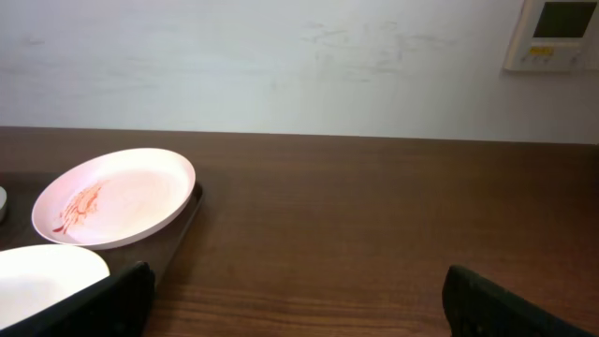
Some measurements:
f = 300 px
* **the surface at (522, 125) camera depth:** 0.589 metres
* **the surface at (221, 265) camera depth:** 0.324 metres
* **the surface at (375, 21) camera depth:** 0.520 metres
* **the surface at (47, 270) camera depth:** 0.306 metres
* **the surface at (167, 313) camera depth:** 0.274 metres
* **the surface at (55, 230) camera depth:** 0.353 metres
